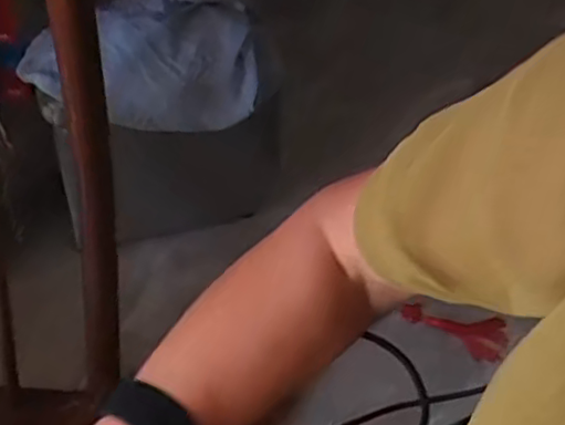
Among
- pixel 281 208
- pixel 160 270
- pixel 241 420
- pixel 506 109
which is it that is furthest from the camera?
pixel 281 208

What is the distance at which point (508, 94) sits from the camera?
0.959ft

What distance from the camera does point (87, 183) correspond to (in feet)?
2.205

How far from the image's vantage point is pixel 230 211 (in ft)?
3.427

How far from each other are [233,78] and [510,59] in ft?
3.259

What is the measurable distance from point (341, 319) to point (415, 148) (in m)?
0.098

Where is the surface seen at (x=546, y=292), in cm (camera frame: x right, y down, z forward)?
(10.9, 3.3, 30.0)

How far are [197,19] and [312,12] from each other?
693 mm

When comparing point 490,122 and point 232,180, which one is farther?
point 232,180

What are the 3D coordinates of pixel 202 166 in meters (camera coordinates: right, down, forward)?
(-0.110, -0.063, 0.987)

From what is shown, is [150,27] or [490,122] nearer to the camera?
[490,122]

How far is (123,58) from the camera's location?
0.796 meters

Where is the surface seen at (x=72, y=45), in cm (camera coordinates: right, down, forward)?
(-17.1, -13.5, 57.6)

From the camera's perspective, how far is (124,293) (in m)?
0.920

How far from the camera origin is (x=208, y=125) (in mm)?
851

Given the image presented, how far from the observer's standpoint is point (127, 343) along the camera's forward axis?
3.024ft

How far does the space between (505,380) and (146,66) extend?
1.903ft

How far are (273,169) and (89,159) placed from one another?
0.388 meters

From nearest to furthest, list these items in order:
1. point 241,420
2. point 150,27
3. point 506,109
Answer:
point 506,109 < point 241,420 < point 150,27

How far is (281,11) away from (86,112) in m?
0.907

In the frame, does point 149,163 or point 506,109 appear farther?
point 149,163

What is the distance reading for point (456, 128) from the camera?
30.9 cm

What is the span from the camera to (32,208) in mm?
1209
